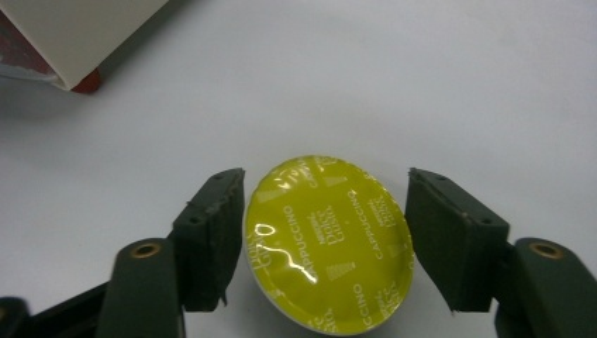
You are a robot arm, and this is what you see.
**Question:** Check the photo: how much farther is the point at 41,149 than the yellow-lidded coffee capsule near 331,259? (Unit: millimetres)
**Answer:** 60

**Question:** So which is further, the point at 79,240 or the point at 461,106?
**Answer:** point at 461,106

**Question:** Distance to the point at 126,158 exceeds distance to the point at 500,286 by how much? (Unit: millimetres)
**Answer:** 75

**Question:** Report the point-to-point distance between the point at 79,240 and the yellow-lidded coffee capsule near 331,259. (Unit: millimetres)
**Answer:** 106

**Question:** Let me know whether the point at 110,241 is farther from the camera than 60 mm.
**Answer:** yes

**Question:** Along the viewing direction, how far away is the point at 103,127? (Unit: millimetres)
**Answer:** 150

